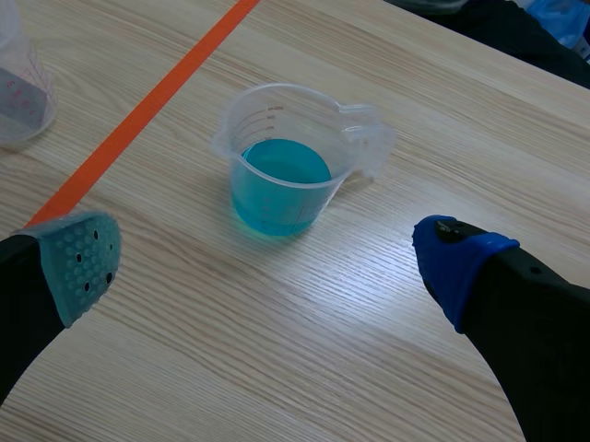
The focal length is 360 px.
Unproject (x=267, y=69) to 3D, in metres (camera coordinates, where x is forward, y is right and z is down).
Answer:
(0.378, -0.034, -0.157)

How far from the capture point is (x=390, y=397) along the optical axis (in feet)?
0.855

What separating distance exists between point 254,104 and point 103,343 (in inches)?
7.70

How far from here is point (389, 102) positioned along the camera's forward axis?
0.386 meters

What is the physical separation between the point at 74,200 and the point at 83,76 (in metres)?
0.133

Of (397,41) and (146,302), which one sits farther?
(397,41)

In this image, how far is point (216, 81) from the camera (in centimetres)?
36.0

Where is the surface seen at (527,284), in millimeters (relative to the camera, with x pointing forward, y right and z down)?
(72, 46, 13)

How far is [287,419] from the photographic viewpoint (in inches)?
9.61

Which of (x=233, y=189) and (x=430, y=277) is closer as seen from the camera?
(x=430, y=277)

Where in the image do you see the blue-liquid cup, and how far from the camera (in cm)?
[287, 161], 29.0 cm

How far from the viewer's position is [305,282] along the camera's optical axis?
0.287 metres

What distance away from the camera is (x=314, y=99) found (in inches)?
10.42

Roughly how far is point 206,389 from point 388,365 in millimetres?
133

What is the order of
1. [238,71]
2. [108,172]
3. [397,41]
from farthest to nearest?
[397,41] → [238,71] → [108,172]

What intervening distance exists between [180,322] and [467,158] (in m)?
0.313

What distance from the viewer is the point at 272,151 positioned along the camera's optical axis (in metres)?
0.287

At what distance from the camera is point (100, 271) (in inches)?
3.88
